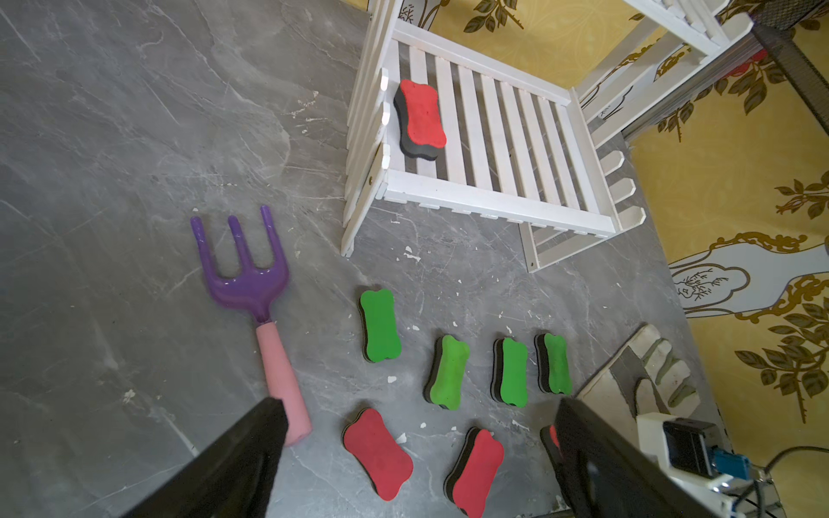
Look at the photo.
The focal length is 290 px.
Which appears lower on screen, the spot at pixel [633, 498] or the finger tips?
the spot at pixel [633, 498]

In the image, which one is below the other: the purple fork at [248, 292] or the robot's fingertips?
the robot's fingertips

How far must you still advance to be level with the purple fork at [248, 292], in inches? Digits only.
6.9

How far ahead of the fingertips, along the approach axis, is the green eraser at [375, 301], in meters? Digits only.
0.202

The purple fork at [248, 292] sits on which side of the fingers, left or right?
left

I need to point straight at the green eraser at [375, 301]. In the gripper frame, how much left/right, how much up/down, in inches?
1.8 to the left / 4.1 down

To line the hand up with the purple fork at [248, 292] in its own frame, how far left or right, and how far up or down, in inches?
6.5 to the left / 2.9 down

